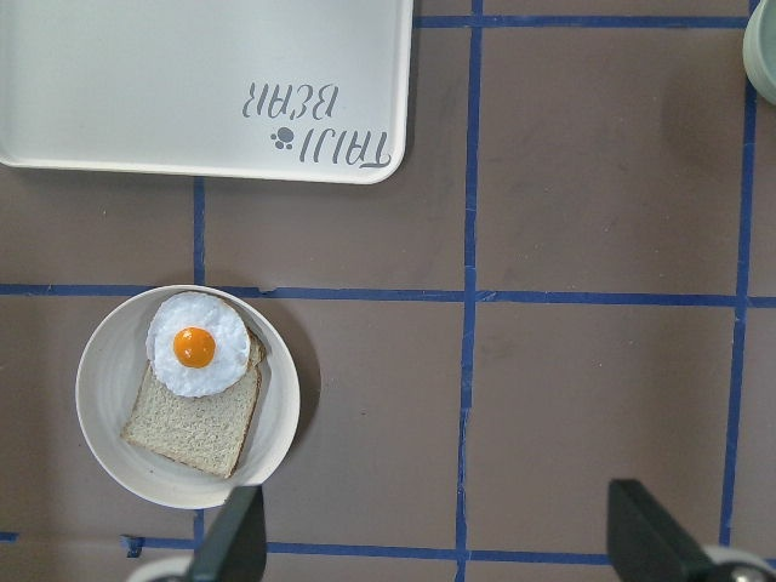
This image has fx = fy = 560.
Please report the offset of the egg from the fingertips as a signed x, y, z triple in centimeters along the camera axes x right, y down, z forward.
(-17.6, -1.4, 32.3)
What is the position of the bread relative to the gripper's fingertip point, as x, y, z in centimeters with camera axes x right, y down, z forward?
(-18.2, 7.0, 34.6)
